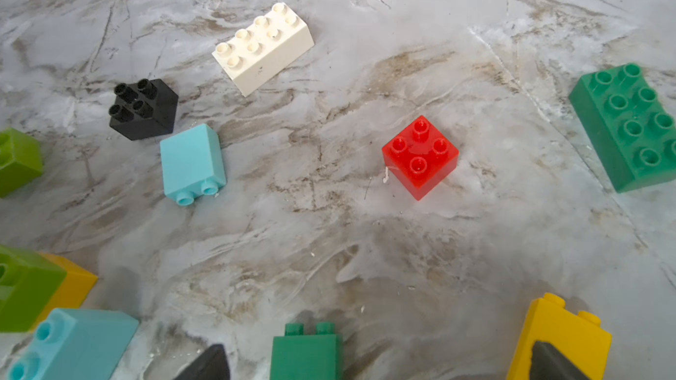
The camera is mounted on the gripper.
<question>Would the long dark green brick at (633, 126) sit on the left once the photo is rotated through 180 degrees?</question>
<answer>yes</answer>
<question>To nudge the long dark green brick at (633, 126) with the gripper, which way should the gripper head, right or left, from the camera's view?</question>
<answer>right</answer>
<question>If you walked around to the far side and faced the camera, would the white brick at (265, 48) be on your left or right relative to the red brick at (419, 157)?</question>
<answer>right</answer>
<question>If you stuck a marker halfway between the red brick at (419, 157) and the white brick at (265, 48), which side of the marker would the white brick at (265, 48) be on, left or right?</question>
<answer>left</answer>
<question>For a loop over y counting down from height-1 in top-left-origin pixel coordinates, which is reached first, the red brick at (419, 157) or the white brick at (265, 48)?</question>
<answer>the red brick</answer>
